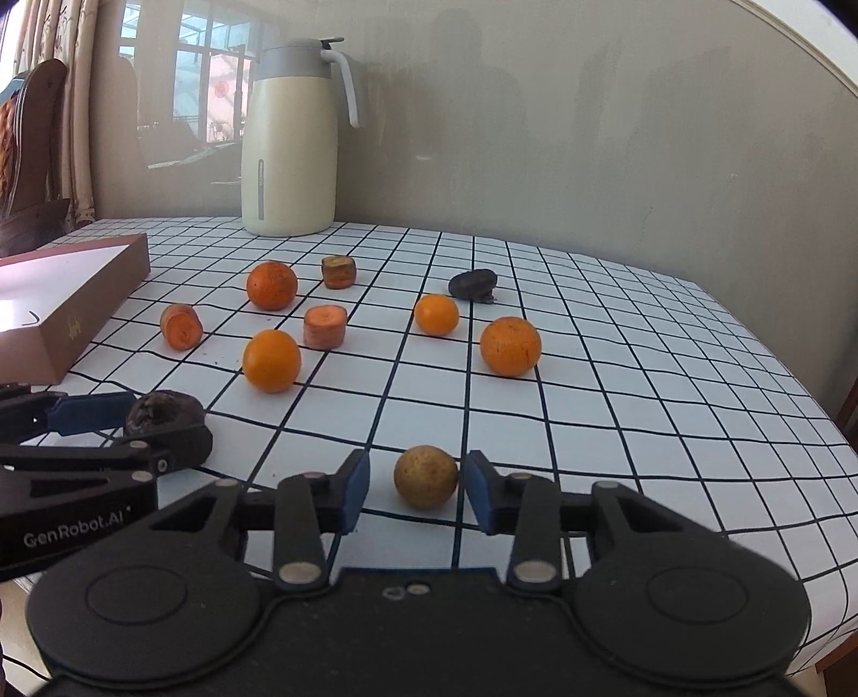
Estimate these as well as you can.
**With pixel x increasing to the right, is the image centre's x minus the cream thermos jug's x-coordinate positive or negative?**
Positive.

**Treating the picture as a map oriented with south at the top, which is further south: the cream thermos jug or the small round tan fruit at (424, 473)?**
The cream thermos jug.

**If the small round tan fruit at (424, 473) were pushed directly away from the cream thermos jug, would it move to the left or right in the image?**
Right.

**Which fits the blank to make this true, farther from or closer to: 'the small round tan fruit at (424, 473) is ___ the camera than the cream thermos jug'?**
Closer to.

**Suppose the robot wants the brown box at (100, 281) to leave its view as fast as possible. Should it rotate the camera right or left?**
Right.

